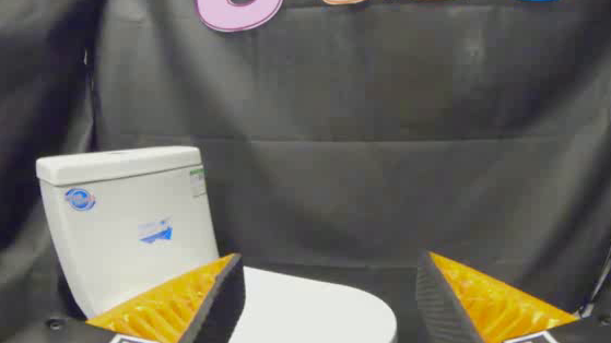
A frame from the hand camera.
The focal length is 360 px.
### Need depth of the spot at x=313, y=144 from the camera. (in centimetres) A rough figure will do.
Close to 85 centimetres.

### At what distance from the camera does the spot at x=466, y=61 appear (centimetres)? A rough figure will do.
Maybe 72 centimetres.

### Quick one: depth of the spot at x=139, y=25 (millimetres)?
Close to 864 millimetres.

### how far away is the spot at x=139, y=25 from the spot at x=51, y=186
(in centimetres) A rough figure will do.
They're about 64 centimetres apart.

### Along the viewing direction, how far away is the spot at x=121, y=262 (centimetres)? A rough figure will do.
It's about 56 centimetres away.

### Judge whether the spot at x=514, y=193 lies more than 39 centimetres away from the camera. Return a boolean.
True

